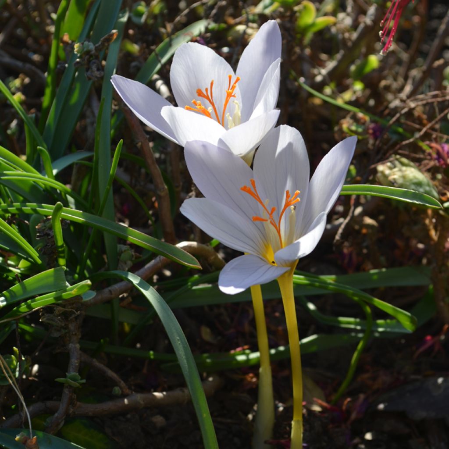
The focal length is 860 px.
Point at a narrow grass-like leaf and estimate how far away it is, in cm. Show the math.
Position in the image: (361, 296)
Opposite edges: (295, 276), (416, 320)
Size in pixels = √((416 − 295)² + (320 − 276)²) = 129 px
True size ≈ 4.8 cm
Distance from the camera = focal length × true size / size in pixels = 860 × 4.8 / 129 = 32.0 cm
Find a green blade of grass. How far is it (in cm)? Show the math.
Position in the image: (392, 194)
Opposite edges: (343, 186), (439, 202)
Size in pixels = √((439 − 343)² + (202 − 186)²) = 97 px
True size ≈ 3.2 cm
Distance from the camera = focal length × true size / size in pixels = 860 × 3.2 / 97 = 28.4 cm
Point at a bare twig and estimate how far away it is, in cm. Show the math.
Position in the image: (154, 176)
Opposite edges: (123, 105), (174, 242)
Size in pixels = √((174 − 123)² + (242 − 105)²) = 146 px
True size ≈ 5.6 cm
Distance from the camera = focal length × true size / size in pixels = 860 × 5.6 / 146 = 33.0 cm
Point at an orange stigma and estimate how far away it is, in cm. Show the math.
Position in the image: (270, 212)
Opposite edges: (244, 185), (282, 216)
Size in pixels = √((282 − 244)² + (216 − 185)²) = 49 px
True size ≈ 1.6 cm
Distance from the camera = focal length × true size / size in pixels = 860 × 1.6 / 49 = 28.1 cm
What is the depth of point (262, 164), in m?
0.283
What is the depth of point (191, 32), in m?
0.386
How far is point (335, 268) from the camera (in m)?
0.431
